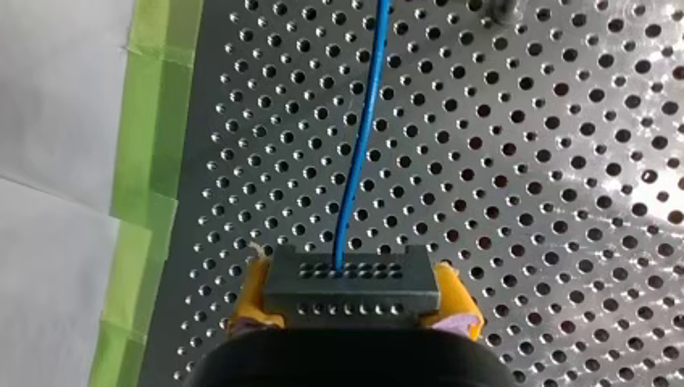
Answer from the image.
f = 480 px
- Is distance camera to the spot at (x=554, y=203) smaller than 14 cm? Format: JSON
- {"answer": false}
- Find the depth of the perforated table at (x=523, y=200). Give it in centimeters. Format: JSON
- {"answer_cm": 29.9}
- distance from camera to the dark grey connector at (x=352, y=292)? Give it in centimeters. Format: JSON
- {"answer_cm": 11.5}
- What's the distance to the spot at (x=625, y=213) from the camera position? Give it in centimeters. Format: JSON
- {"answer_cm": 28.9}
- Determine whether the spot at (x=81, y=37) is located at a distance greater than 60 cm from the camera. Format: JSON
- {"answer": false}
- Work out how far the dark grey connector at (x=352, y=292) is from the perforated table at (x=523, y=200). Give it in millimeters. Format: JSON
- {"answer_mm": 215}
